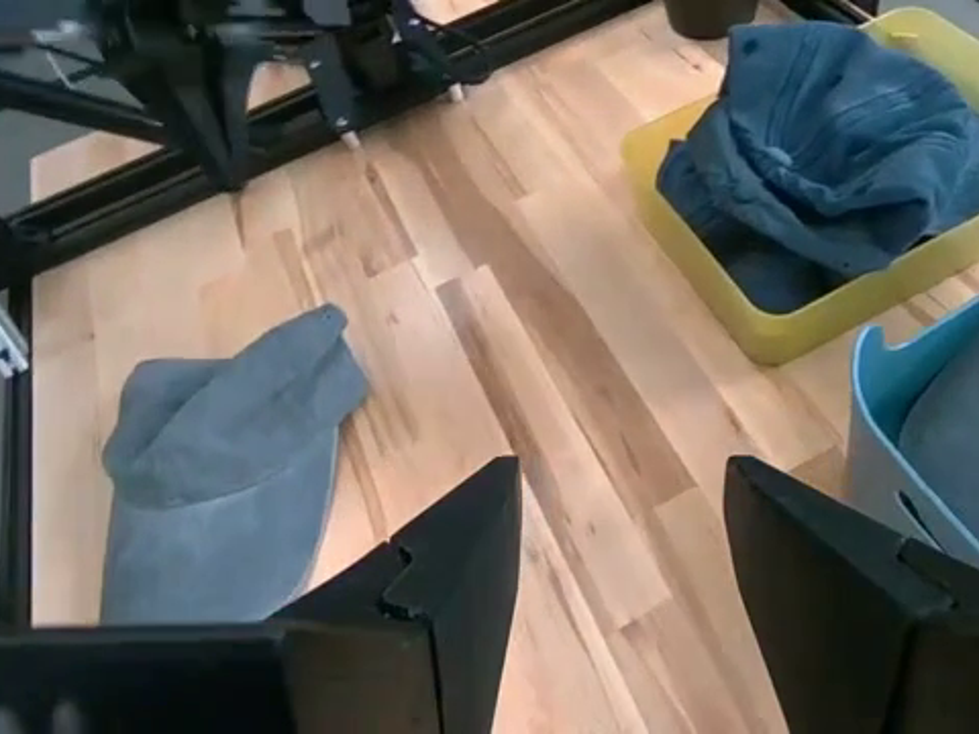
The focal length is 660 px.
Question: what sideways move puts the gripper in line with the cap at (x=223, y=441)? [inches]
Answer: Left: 8.4 inches.

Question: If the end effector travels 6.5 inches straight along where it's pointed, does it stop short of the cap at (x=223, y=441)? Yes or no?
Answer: Yes.

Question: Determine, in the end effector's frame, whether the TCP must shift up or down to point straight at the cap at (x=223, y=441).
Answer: Down.

